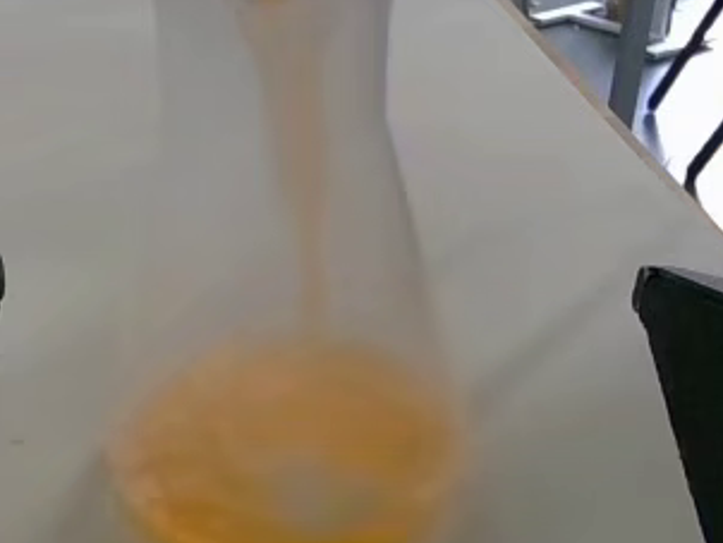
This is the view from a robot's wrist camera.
Prompt: Could you figure out which of point 434,503 and point 621,221 is farther away?
Response: I think point 621,221.

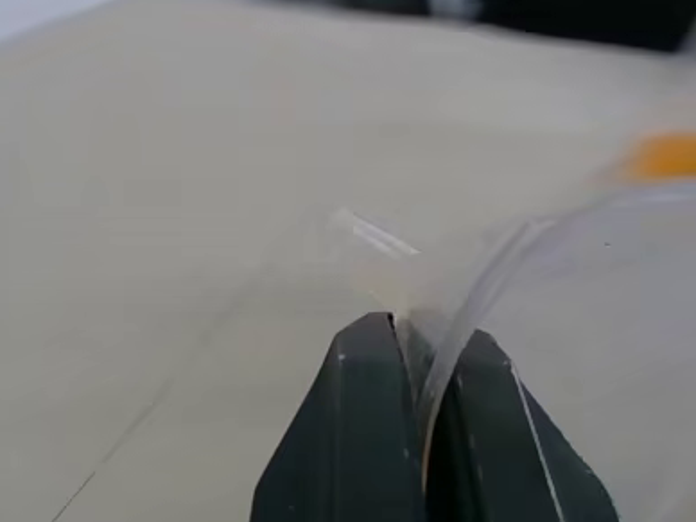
Prompt: Could you figure out which of point 112,470 and point 356,418 is farther away?
Response: I think point 112,470.

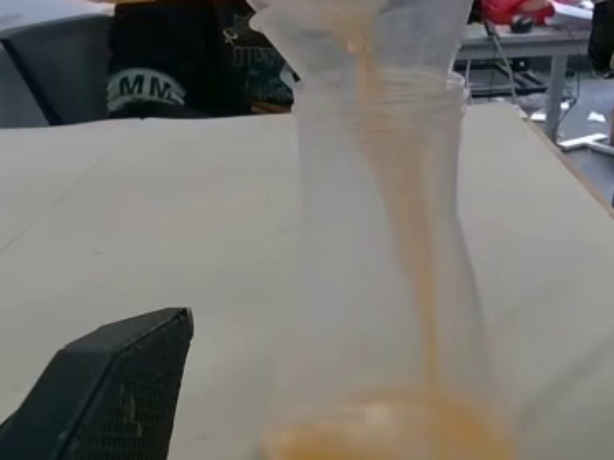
Prompt: Could you figure out which of point 161,354 and point 310,459 is farther away?
Response: I think point 310,459.

